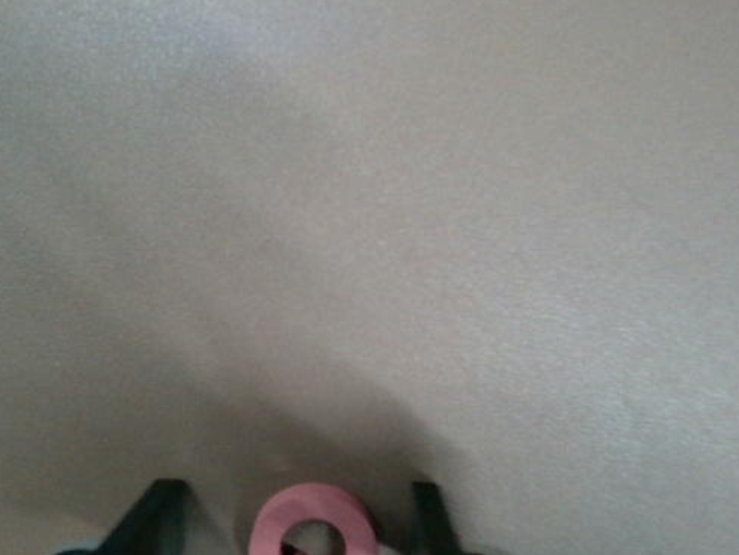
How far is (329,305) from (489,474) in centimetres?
6.0

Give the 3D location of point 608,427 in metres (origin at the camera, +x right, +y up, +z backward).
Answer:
(0.061, -0.038, -0.151)

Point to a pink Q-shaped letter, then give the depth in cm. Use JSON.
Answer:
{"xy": [312, 549], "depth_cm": 14.8}

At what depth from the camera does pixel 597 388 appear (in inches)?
5.88

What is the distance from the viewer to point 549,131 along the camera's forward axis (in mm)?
143

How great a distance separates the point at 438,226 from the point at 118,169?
0.078 metres

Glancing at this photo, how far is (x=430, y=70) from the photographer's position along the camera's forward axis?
0.458 ft

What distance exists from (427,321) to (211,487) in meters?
0.069

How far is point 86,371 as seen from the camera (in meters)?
0.140

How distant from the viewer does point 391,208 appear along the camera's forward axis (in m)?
0.142

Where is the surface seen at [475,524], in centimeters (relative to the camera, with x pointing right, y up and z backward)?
(2.7, -6.4, -15.1)

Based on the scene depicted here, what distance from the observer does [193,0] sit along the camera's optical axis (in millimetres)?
134

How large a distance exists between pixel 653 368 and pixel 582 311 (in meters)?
0.024

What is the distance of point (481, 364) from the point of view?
0.147m

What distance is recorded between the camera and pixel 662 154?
0.145m
